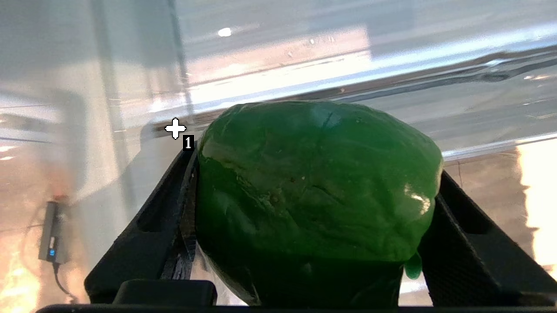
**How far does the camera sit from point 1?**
Point 1 sits about 9.5 inches away.

